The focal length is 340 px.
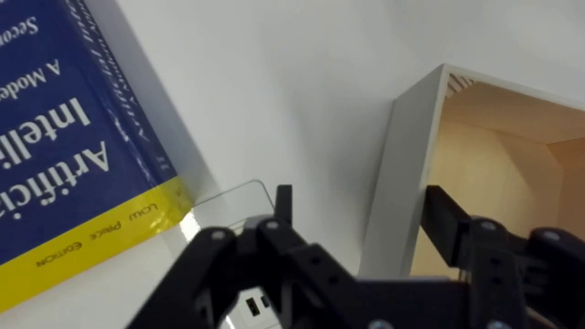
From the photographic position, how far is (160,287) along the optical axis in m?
0.091

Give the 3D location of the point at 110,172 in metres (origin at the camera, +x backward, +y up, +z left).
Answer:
(-0.174, -0.004, 0.096)

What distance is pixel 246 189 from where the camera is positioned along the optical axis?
0.225m

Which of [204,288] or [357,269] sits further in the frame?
[357,269]

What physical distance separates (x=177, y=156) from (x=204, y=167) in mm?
19

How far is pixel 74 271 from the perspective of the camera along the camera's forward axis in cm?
17.8

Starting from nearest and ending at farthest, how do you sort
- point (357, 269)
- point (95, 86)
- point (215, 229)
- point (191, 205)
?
point (215, 229) → point (95, 86) → point (191, 205) → point (357, 269)

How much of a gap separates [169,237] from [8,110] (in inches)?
4.39

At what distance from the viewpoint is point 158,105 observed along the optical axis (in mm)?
218

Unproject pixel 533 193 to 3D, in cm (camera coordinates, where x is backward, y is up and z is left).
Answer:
(-23.2, -1.9, -16.4)

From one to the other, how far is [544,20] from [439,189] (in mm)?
164

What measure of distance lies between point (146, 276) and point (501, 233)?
0.701 feet

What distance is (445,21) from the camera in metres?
0.222

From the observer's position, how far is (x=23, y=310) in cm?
22.7

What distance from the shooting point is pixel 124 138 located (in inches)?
6.92

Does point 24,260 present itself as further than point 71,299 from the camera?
No

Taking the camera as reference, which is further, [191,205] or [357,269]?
[357,269]

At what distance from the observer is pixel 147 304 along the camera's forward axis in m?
0.085

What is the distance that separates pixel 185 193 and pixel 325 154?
3.76 inches

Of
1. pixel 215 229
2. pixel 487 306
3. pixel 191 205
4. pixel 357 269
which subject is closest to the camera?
pixel 487 306

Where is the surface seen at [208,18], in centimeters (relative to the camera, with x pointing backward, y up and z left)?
(-21.6, 9.5, 5.6)

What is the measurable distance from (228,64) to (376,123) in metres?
0.106

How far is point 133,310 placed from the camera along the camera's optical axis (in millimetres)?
234
